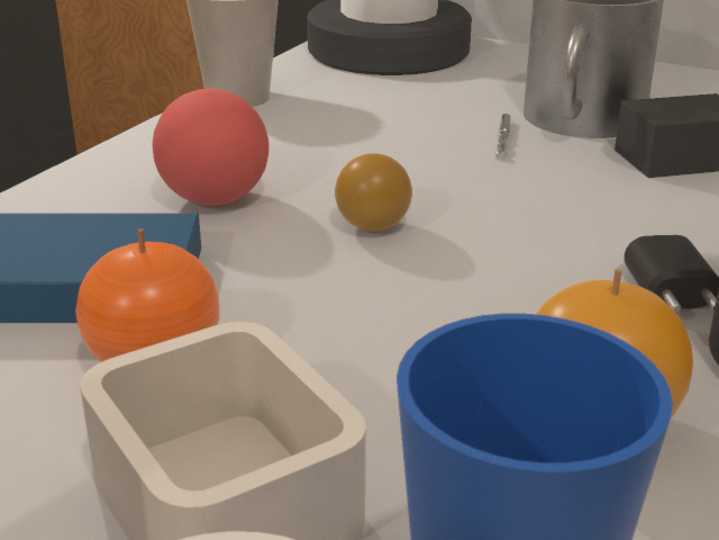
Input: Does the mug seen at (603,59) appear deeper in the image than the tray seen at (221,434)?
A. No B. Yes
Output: B.
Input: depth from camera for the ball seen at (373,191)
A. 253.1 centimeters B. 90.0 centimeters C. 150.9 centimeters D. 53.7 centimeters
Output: D.
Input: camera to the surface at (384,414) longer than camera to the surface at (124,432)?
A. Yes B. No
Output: A.
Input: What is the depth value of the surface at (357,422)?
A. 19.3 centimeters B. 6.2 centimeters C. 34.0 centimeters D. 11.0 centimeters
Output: C.
